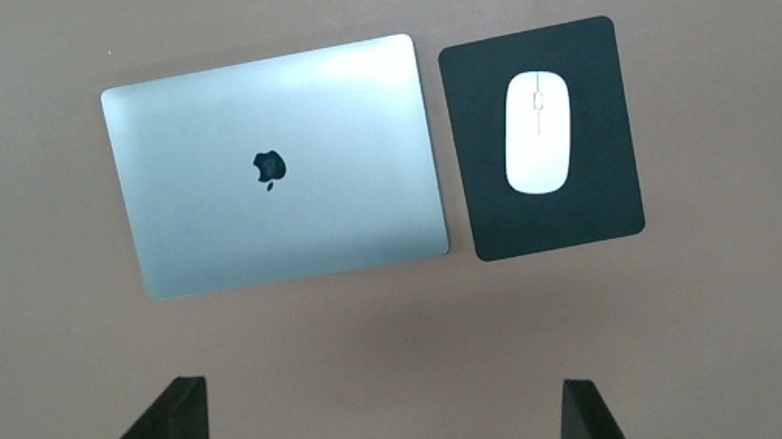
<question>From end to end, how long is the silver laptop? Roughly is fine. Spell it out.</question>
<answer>Two hundred ninety-nine millimetres.</answer>
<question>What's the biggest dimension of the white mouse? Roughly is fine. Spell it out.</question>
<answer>One hundred thirteen millimetres.</answer>
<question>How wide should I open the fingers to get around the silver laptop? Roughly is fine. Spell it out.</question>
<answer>Two hundred eight millimetres.</answer>
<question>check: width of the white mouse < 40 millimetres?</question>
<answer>No.</answer>
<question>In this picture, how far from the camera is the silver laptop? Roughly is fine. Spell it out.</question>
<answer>Five hundred sixty-seven millimetres.</answer>
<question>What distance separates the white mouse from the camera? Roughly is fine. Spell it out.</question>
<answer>Five hundred fifty-seven millimetres.</answer>
